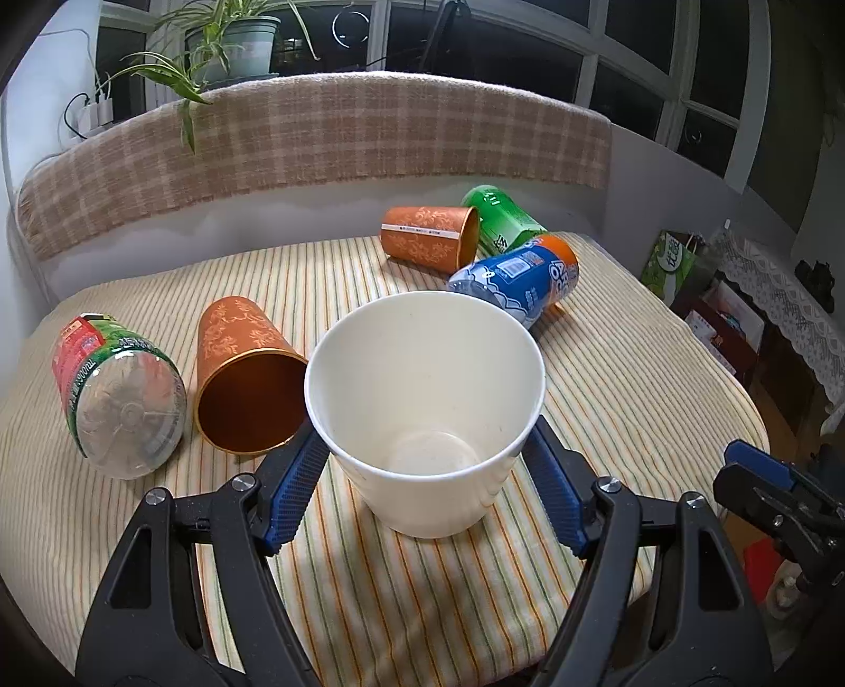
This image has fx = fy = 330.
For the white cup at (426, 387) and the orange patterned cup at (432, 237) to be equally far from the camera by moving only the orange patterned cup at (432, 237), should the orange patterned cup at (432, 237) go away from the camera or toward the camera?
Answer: Toward the camera.
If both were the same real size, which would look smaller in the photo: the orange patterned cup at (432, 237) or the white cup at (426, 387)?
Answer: The orange patterned cup.
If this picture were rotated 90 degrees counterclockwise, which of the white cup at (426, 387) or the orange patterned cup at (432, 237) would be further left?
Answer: The orange patterned cup.
